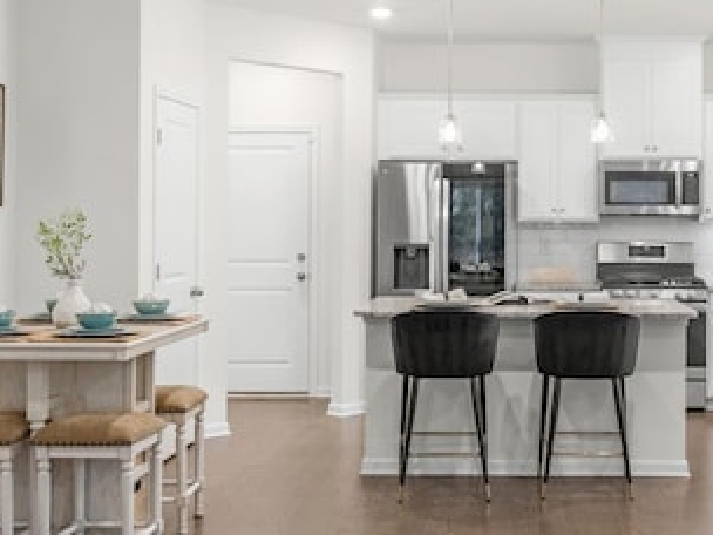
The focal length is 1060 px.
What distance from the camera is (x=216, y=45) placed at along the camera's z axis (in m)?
6.84

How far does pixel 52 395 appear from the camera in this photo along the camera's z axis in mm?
4467

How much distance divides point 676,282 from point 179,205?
344cm

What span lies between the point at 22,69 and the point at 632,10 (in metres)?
3.62

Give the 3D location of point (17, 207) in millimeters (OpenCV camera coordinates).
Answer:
(-1737, -319, 5822)

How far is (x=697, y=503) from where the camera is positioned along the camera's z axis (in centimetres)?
491

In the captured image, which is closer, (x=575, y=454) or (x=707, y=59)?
(x=575, y=454)

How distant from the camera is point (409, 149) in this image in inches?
300

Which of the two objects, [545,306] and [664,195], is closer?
[545,306]

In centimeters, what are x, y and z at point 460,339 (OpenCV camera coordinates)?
(49, 34, 501)

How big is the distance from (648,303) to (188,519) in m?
2.57

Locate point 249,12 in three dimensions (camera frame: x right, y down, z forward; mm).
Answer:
(-684, -1655, 6997)

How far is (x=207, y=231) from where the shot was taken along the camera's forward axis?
673 cm

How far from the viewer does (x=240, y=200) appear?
27.1 ft

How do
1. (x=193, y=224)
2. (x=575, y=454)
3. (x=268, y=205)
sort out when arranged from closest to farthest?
1. (x=575, y=454)
2. (x=193, y=224)
3. (x=268, y=205)

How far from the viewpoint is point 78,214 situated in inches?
181

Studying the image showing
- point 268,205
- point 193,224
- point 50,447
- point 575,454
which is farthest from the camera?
point 268,205

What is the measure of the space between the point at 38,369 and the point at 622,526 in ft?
8.10

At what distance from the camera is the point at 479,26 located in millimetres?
7342

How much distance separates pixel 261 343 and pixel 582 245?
100 inches

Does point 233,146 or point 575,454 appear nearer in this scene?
point 575,454

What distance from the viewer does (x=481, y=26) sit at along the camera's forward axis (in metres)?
7.34

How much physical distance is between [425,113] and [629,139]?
1.48m
